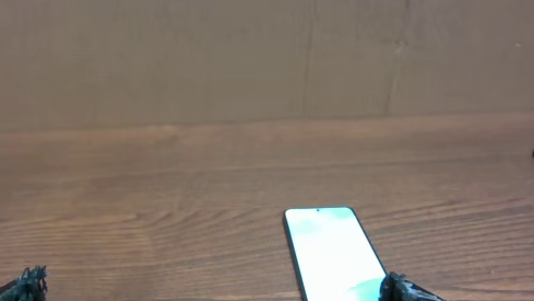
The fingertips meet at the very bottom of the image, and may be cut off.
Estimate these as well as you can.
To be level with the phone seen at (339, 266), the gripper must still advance 17.0 cm.
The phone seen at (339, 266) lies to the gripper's right.
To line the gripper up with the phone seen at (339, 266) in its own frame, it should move 10.7 cm right and 14.0 cm down.
